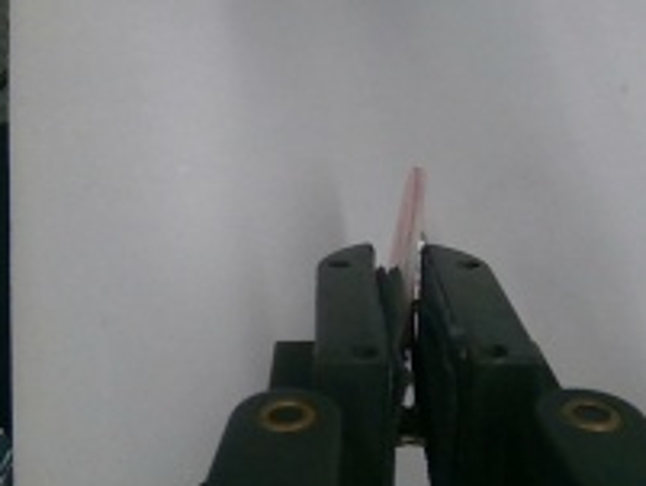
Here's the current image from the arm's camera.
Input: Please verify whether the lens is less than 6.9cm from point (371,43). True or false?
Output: false
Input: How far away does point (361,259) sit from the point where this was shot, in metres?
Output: 0.097m
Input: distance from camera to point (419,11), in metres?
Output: 0.157m
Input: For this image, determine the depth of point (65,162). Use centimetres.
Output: 13.8cm
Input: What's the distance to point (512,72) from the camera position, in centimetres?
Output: 15.3cm
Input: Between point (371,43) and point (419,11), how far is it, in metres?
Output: 0.014m
